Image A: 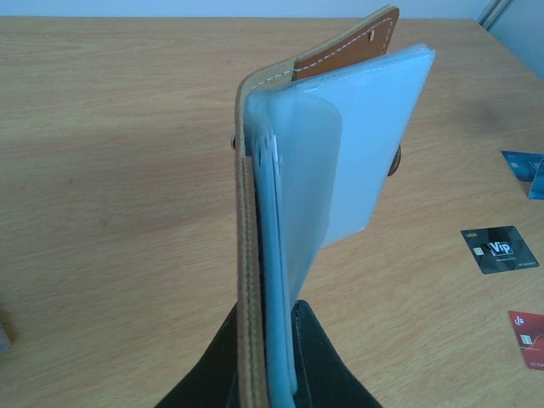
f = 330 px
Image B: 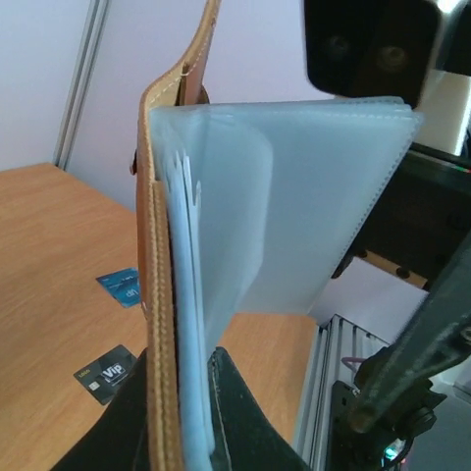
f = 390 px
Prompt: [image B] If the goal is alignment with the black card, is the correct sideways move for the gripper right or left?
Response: left

